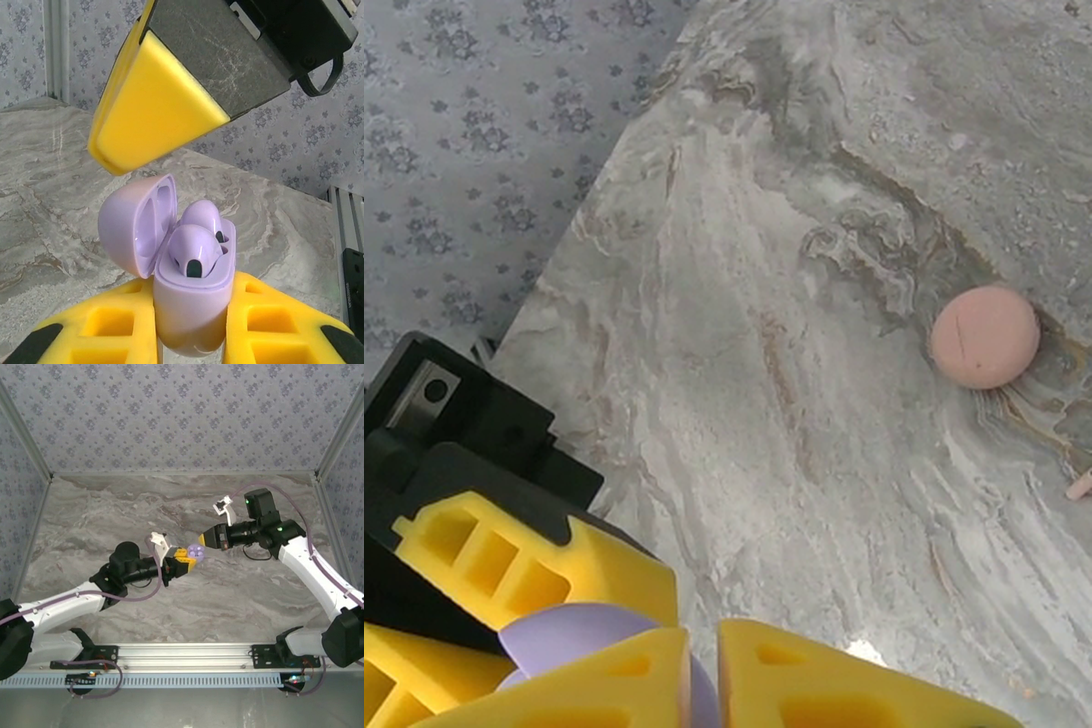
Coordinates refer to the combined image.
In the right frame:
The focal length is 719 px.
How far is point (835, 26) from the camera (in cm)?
50.2
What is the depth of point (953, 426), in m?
0.349
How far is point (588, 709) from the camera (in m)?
0.071
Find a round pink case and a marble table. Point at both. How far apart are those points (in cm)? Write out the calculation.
Round pink case: at (984, 336), depth: about 32.8 cm
Marble table: at (839, 310), depth: about 42.3 cm
Offset in the image plane: about 5.2 cm
Depth offset = 42.3 - 32.8 = 9.5 cm
Distance = sqrt(offset in the image plane^2 + depth offset^2) = sqrt(5.2^2 + 9.5^2) = 10.8 cm
